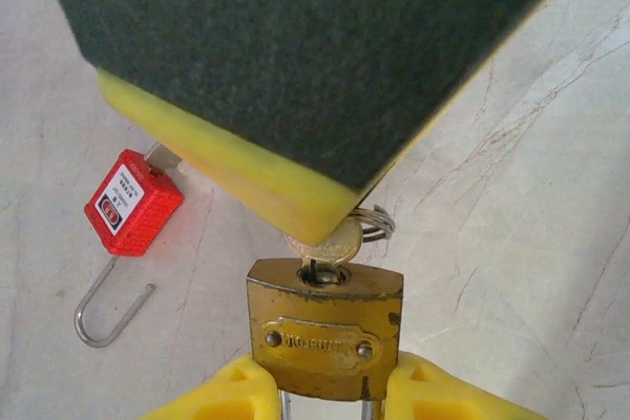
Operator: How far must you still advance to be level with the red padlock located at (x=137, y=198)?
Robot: About 130 millimeters.
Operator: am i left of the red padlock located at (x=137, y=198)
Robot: No.
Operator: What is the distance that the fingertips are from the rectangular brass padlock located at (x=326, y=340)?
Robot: About 21 millimeters.
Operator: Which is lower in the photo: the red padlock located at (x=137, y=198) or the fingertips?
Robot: The fingertips.
